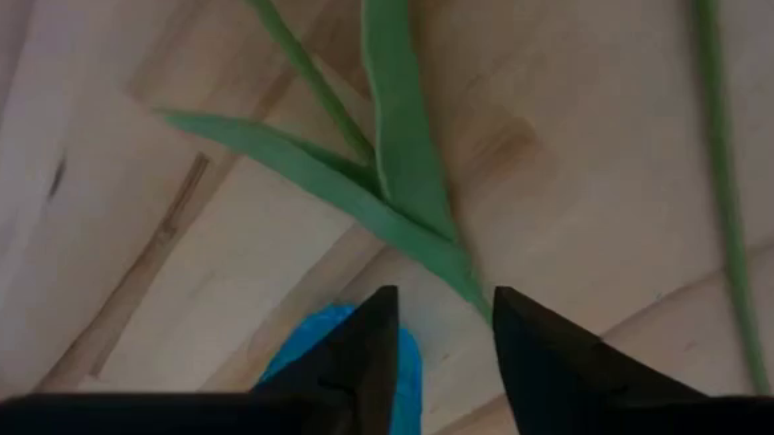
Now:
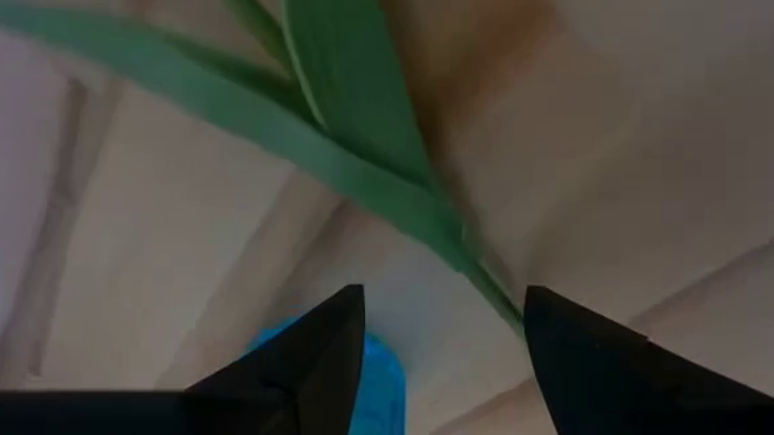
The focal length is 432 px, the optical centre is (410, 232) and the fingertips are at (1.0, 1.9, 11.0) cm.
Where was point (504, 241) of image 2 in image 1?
[497, 279]
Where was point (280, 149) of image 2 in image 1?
[353, 211]
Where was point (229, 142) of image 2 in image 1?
[308, 201]
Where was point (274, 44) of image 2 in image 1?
[360, 148]
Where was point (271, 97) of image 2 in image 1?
[358, 183]
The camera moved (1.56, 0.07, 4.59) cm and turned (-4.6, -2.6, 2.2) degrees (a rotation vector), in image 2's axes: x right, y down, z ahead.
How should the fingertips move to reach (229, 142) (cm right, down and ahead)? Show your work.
Same point in image 1: (308, 201)
Lens distortion: small
Without the rotation = (308, 201) rotated by (4.6, 2.6, -2.2) degrees = (326, 170)
Parallax in x = 326 − 229 = 97 px
Pixels from centre = 326 − 410 = -84 px
Depth = (focal length × move right − pixels from centre × move ahead) / parallax = (432 × 1.56 − (-84) × 4.59) / 97 = (673.92 − (-385.56)) / 97 = 1059.48 / 97 = 10.9 cm
Right of the camera = (x − centre x) × depth / focal length = (229 − 410) × 10.9 / 432 = -4.6 cm
Down from the camera = (y − centre y) × depth / focal length = (142 − 232) × 10.9 / 432 = -2.3 cm
From the fingertips = (right, down, depth) − fingertips = (-4.6, -2.3, 10.9) − (1.0, 1.9, 11.0) = (-5.6, -4.2, -0.1) cm
Between the fingers? no
